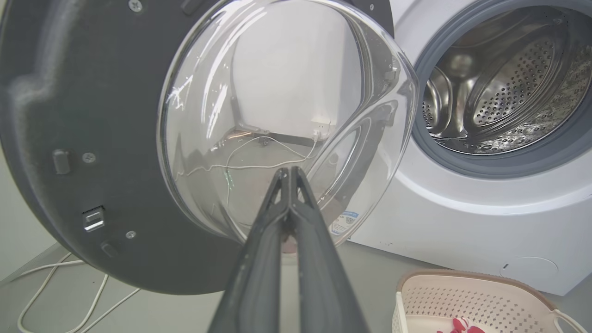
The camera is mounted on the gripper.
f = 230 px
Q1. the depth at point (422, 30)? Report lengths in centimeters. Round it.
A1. approximately 39 centimeters

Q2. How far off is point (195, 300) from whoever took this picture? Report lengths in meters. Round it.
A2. approximately 0.57 meters

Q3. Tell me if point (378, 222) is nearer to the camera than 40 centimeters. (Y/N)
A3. N

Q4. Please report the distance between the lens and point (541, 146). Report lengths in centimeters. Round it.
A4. approximately 42 centimeters

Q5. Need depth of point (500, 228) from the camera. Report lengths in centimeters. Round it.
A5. approximately 49 centimeters

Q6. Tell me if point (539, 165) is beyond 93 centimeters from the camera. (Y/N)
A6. N

